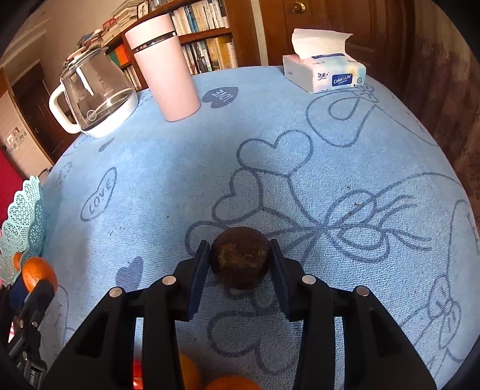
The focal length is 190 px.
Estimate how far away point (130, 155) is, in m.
0.22
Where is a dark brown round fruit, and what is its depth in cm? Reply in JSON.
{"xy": [239, 253], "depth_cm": 10.2}
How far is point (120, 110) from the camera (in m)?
0.28
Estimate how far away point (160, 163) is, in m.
0.20
